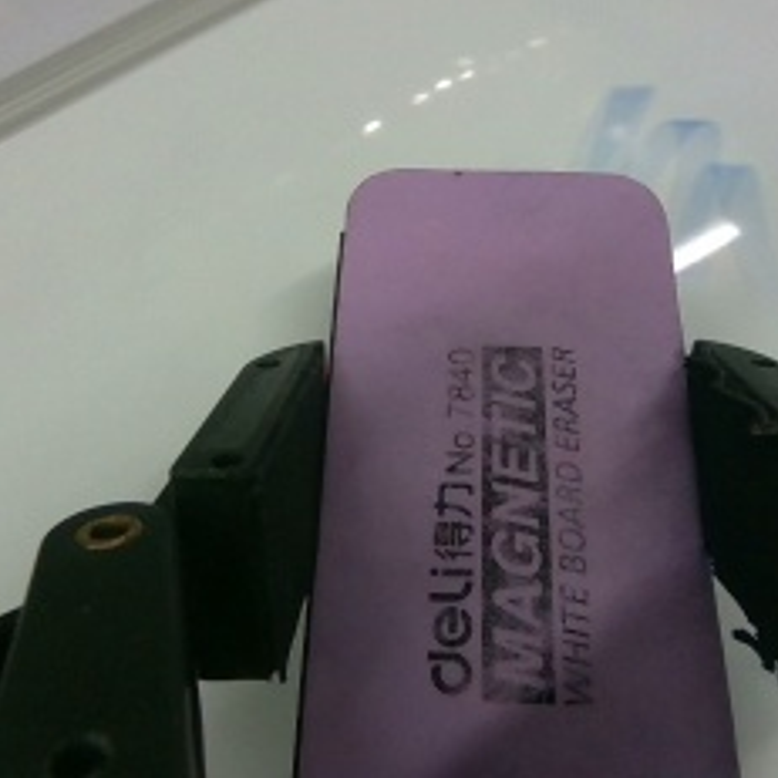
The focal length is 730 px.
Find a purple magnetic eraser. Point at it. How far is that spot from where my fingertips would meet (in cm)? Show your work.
Where the fingertips would meet: at (500, 423), depth ~ 11.4 cm
Purple magnetic eraser: at (513, 638), depth ~ 7.8 cm
Ahead = object depth - fingertip depth = 7.8 - 11.4 = -3.6 cm
Right of the fingertips ~ -0.2 cm
Down from the fingertips ~ 2.1 cm
Straight-line distance = sqrt(ahead**2 + right**2 + down**2) = sqrt((-3.6)**2 + (-0.2)**2 + 2.1**2) = 4.2 cm
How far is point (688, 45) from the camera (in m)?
0.165
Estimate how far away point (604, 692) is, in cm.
7.5
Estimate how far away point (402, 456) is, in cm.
8.7
